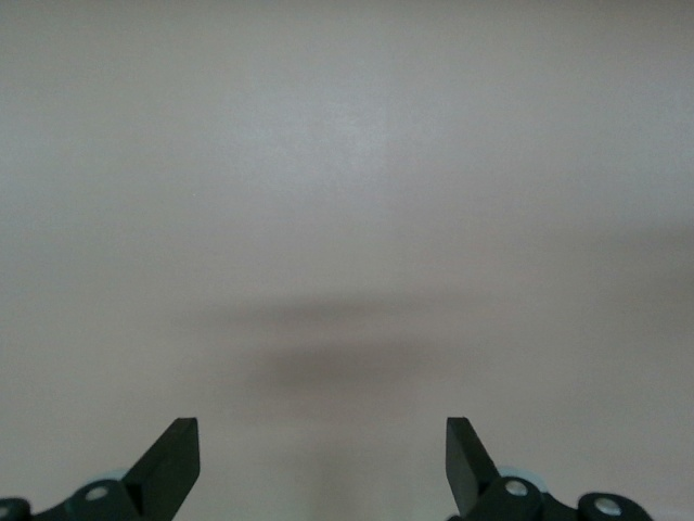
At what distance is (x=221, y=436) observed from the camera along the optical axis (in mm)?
638

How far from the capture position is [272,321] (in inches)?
24.08

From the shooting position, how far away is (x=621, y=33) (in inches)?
22.01

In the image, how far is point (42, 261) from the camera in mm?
591

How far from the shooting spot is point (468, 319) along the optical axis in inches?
24.29

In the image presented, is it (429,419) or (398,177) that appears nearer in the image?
(398,177)

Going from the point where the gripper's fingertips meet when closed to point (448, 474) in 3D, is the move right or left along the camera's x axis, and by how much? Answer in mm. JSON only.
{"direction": "right", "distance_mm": 49}

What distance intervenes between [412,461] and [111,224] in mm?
569

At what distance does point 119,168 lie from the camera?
0.574 metres

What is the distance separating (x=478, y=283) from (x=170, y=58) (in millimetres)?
523

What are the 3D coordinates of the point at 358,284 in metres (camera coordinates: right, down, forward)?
(0.011, 0.028, 0.606)

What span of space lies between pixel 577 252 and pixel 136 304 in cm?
64.2

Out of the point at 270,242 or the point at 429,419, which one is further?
the point at 429,419

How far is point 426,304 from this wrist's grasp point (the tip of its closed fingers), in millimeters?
464

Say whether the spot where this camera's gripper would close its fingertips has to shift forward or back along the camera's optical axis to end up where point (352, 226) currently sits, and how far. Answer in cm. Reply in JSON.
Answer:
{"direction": "forward", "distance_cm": 42.8}

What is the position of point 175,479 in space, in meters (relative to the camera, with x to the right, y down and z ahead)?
(-0.055, 0.068, 0.132)

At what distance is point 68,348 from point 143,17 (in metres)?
0.473

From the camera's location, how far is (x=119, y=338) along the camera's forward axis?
24.06 inches

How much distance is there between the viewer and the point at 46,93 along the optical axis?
556mm

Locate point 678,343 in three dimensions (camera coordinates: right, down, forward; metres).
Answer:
(0.495, 0.118, 0.629)

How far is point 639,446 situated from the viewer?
2.148 ft

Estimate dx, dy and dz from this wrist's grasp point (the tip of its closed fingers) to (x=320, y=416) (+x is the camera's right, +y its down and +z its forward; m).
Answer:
(-0.035, 0.166, 0.472)

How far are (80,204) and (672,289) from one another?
0.862 metres

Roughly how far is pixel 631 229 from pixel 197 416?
696 mm

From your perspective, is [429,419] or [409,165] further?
[429,419]
